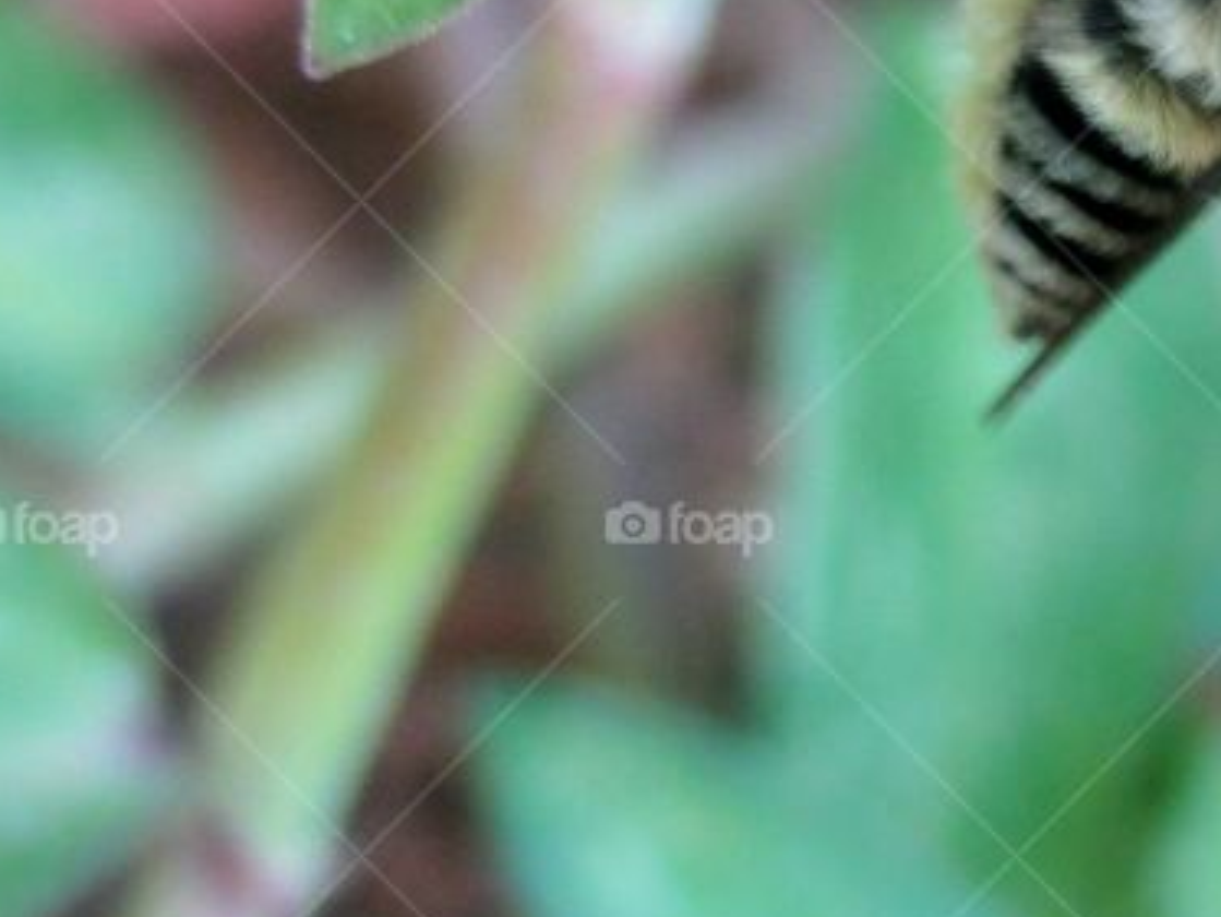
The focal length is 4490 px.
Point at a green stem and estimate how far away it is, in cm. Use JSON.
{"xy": [345, 365], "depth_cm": 10.4}
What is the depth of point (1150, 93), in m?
0.088
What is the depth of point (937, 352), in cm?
10.3
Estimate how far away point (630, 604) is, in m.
0.113
